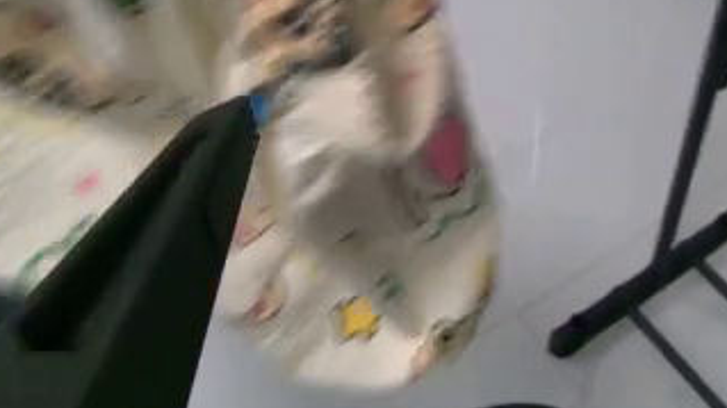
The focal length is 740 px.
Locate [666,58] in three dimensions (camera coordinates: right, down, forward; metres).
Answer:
(0.599, -0.289, 1.372)

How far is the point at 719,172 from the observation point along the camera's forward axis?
121.5 cm

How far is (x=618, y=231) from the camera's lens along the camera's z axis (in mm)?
1189

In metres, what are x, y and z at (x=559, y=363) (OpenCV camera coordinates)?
(0.292, 0.237, 1.083)

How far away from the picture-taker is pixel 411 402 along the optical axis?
109.1 centimetres

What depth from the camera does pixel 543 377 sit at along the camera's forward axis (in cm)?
107.7

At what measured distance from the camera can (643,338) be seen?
108.0cm

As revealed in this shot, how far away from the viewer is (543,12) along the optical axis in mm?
1489

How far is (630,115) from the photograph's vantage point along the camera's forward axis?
4.313ft

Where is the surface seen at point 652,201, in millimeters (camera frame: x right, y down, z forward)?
(495, -2, 1207)

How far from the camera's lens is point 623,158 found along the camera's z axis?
49.74 inches

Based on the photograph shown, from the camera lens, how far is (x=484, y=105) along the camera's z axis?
1.379 meters

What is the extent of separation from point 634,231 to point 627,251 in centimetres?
4.2
